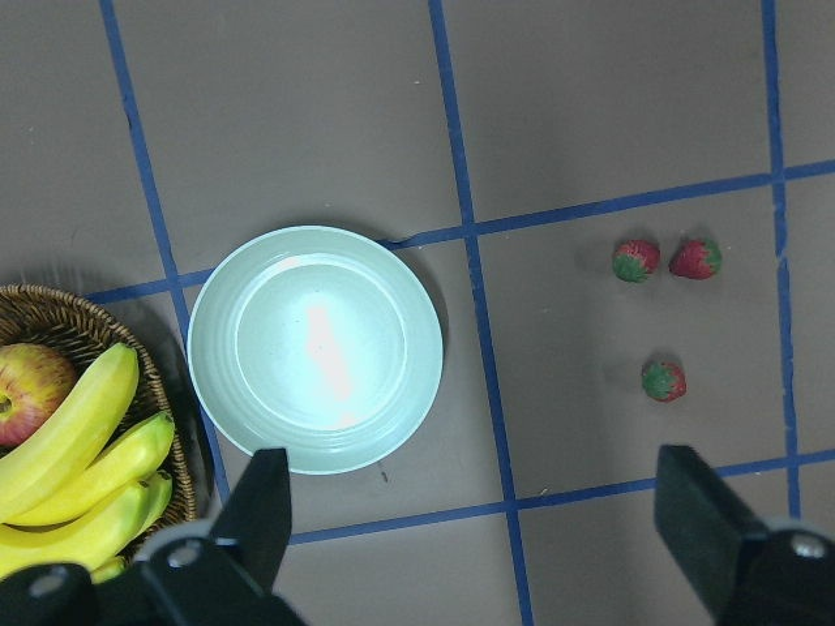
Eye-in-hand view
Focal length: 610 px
(1) The pale mint plate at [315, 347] sits on which side of the fingers, left or right?
Solution: left
(2) What forward distance along the tool axis separates the fingertips from the pale mint plate?
Solution: approx. 31.9 centimetres
